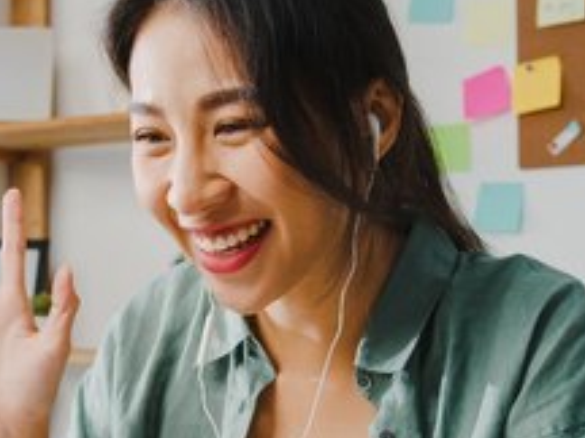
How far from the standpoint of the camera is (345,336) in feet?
4.92

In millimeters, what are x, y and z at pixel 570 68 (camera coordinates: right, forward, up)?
(427, 2767, 232)

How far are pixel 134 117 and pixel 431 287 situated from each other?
0.95 feet

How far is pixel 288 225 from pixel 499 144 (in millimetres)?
1527

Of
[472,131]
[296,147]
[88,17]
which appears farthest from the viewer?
[88,17]

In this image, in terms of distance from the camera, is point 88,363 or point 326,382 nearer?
point 326,382

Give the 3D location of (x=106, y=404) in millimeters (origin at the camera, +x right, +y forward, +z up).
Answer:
(-168, 1584, -169)

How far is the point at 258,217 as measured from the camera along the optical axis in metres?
1.34

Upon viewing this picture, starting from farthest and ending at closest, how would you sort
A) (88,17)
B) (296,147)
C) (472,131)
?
(88,17)
(472,131)
(296,147)

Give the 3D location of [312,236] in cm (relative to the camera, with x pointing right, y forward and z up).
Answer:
(2, 137, -1)

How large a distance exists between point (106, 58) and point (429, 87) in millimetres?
1487

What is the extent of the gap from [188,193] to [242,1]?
0.50 ft

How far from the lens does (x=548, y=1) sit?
2783 millimetres

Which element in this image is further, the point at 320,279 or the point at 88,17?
the point at 88,17

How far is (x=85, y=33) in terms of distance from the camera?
3.40 m

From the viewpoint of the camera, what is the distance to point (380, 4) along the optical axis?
4.53 ft

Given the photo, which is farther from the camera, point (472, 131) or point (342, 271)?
point (472, 131)

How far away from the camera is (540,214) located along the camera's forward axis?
9.17 feet

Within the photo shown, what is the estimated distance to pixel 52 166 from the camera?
347cm

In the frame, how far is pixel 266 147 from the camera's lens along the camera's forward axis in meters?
1.32

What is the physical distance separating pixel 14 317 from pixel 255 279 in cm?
22

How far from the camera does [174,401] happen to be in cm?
156

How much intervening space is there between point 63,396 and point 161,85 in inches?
85.5
